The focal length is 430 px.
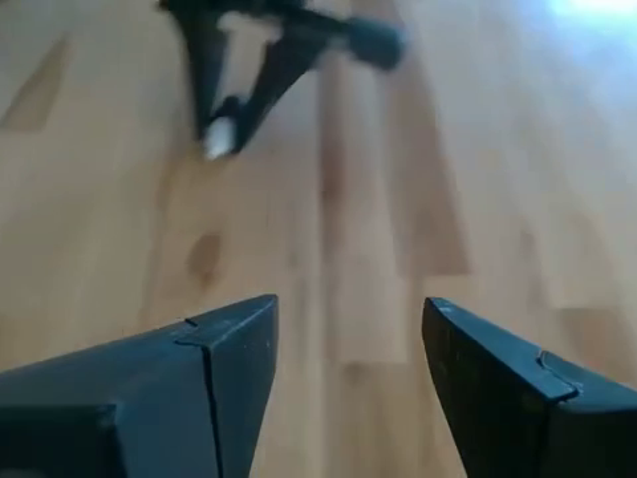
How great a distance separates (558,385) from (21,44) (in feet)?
1.350

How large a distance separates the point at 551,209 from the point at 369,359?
0.532 feet

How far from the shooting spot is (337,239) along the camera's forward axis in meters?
0.258

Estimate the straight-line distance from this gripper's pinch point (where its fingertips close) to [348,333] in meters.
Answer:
0.123

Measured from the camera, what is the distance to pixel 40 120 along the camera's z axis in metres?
0.289

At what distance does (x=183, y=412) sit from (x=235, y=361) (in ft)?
0.068

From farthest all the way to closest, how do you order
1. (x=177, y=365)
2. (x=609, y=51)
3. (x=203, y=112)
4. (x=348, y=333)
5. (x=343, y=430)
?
(x=609, y=51) > (x=203, y=112) > (x=348, y=333) > (x=343, y=430) > (x=177, y=365)

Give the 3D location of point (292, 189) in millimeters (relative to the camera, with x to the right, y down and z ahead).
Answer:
(-16, -32, 275)

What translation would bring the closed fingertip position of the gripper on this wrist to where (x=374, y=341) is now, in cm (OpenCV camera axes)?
(1.9, 3.5, 11.7)

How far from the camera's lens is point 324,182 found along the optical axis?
11.01 inches

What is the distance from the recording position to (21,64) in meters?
0.317

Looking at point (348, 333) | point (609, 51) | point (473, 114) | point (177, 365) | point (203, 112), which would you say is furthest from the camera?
point (609, 51)

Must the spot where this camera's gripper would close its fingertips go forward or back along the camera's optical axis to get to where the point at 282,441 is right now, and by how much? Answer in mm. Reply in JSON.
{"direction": "forward", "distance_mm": 89}

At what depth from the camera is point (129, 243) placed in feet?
0.807

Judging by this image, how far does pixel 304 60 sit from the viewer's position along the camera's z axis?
24.3 centimetres

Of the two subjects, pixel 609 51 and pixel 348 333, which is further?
pixel 609 51

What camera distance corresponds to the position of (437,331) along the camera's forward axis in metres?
0.095

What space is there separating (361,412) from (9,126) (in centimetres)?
28.8

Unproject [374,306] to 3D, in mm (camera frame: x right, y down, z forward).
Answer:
(31, 37, 237)

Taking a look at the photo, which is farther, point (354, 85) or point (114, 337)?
point (354, 85)

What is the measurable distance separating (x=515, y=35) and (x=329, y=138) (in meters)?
0.218

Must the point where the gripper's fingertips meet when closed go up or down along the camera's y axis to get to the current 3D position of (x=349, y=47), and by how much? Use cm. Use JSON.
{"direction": "up", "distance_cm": 12.1}

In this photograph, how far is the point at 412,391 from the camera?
0.704 ft

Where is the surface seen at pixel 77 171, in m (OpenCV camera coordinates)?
(-0.152, -0.042, 0.269)

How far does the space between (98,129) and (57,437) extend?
0.976ft

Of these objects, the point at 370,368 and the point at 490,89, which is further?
the point at 490,89

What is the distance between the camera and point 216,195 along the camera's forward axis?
26.8 centimetres
